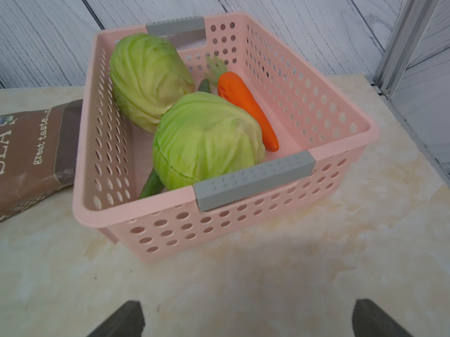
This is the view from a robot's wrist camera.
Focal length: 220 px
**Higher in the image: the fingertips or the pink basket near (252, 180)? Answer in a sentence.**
The pink basket near (252, 180) is higher in the image.

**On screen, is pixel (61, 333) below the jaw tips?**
Yes.

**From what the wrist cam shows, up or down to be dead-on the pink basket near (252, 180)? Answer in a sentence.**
Move up in the image.

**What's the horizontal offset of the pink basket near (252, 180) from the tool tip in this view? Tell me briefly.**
Around 0.2 centimetres right.

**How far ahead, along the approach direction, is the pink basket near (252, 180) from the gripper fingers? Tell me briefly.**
5.5 centimetres ahead.

